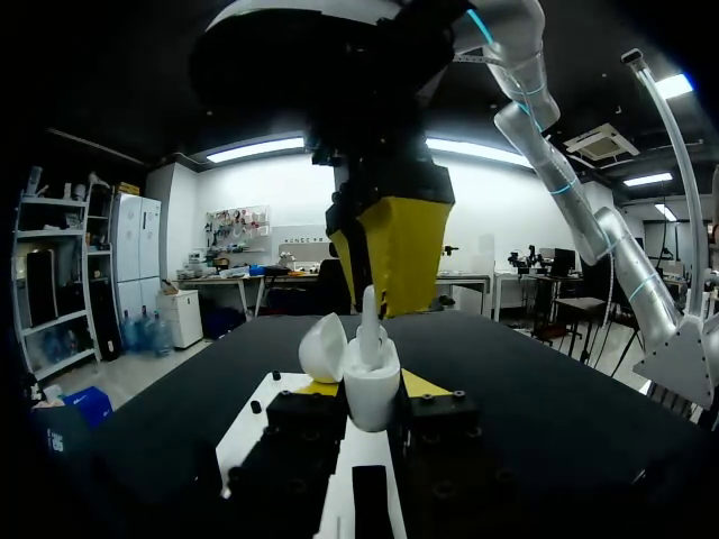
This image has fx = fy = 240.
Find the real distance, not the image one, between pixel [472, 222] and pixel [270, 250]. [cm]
Looks like 287.2 cm.
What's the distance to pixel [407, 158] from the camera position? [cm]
Close to 6.3 cm.
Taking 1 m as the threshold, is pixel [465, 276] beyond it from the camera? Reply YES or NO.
YES.
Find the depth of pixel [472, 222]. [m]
Depth: 3.142 m.
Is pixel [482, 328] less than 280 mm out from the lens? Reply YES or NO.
NO.
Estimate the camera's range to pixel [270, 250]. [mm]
Its depth is about 3009 mm.
